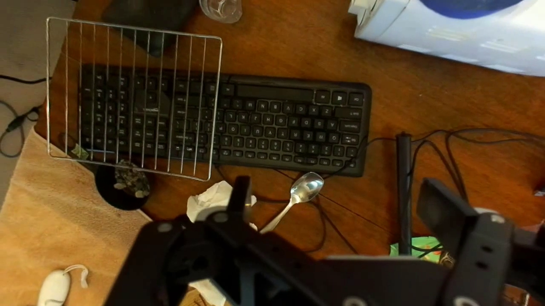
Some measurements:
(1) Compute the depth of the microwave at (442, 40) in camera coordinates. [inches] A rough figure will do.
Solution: Estimated at 13 inches.
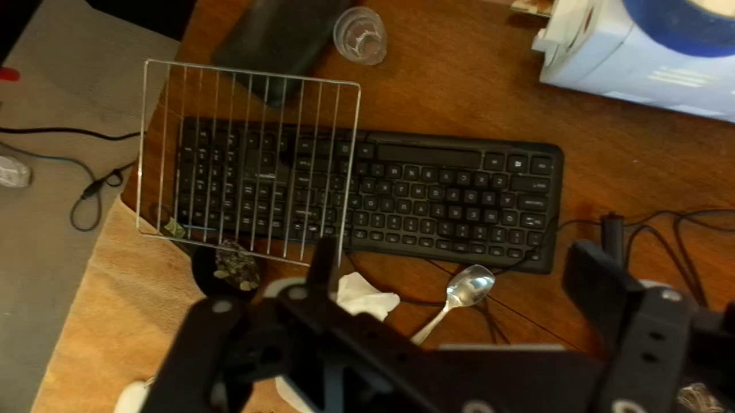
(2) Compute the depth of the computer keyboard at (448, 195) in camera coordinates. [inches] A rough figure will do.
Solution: Estimated at 18 inches.
